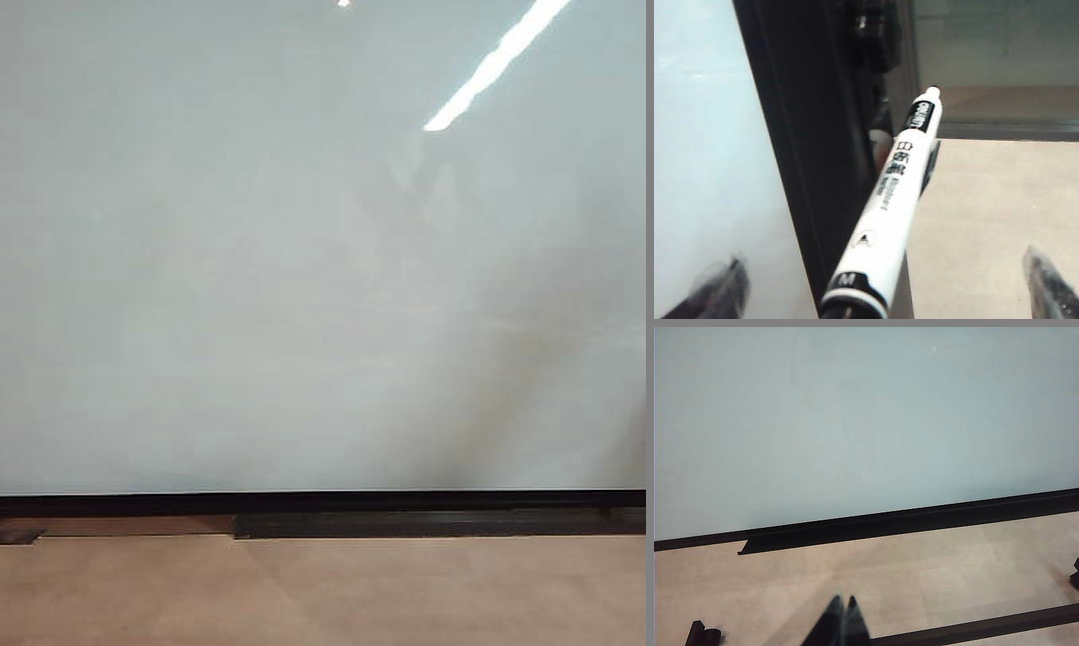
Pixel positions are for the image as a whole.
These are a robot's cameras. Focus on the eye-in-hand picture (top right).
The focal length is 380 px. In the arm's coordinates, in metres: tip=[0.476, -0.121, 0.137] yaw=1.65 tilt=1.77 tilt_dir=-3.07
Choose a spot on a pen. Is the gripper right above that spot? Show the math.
Pen: at (893, 214)
Going straight down, the gripper lands at: (887, 273)
Offset right in the picture ≈ 0.000 m
Offset up in the picture ≈ 0.019 m
Picture right, in the arm's axes = (cos(yaw), sin(yaw)) = (cos(1.65), sin(1.65)) = (-0.079, 0.997)
Picture up, in the arm's axes = (-sin(yaw), cos(yaw)) = (-0.997, -0.079)
Move = offset right * picture right + offset up * picture up = 0.000 * (-0.079, 0.997) + 0.019 * (-0.997, -0.079) = (-0.019, -0.002) m
Goal = tip + move = (0.476, -0.121) + (-0.019, -0.002) = (0.457, -0.123) m
Distance to move = sqrt((-0.019)^2 + (-0.002)^2) = 0.019 m
Lined up (within 0.02 m)? 0.019 < 0.02, so yes
